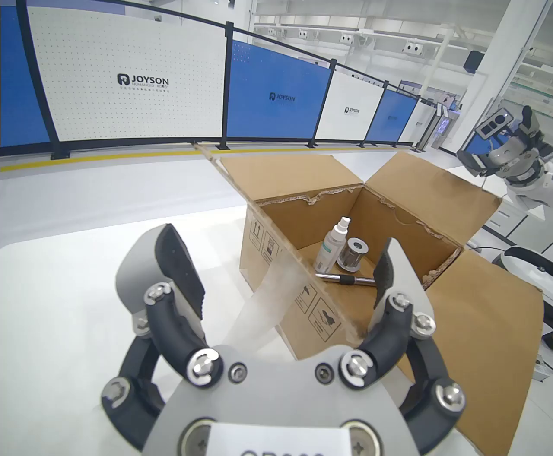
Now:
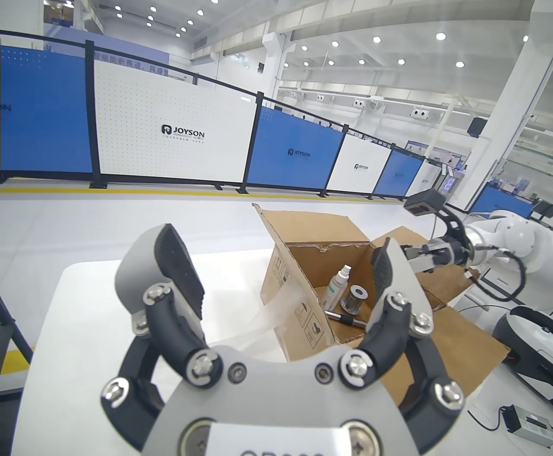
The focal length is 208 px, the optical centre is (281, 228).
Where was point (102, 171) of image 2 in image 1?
[60, 138]
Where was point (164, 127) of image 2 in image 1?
[120, 76]
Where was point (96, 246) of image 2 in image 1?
[67, 223]
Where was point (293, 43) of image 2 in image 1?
out of view
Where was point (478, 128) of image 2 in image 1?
[474, 63]
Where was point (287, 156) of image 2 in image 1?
[269, 101]
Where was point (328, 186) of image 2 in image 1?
[317, 135]
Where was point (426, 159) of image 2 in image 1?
[420, 98]
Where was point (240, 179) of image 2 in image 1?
[219, 134]
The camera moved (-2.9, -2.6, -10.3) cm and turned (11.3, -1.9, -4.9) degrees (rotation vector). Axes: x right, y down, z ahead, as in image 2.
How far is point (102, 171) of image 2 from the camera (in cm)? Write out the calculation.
In image 1: (60, 138)
Lens distortion: too large to triangulate
Depth ≈ 190.0 cm
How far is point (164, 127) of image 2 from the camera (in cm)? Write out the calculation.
In image 1: (120, 76)
Lens distortion: too large to triangulate
Depth ≈ 196.0 cm
